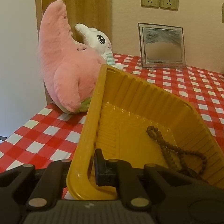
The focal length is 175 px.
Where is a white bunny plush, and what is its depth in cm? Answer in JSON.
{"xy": [98, 41], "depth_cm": 46.8}
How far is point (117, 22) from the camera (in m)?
0.75
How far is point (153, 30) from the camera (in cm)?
59.0
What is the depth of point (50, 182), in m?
0.07
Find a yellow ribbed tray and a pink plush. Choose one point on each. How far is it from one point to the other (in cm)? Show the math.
Yellow ribbed tray: at (143, 112), depth ≈ 33.4 cm
Pink plush: at (65, 70), depth ≈ 30.9 cm
Offset across the image ≈ 16.7 cm
Depth offset = 33.4 − 30.9 = 2.5 cm
Straight-line distance = √(offset across the image² + depth offset²) = √(16.7² + 2.5²) = 16.9 cm
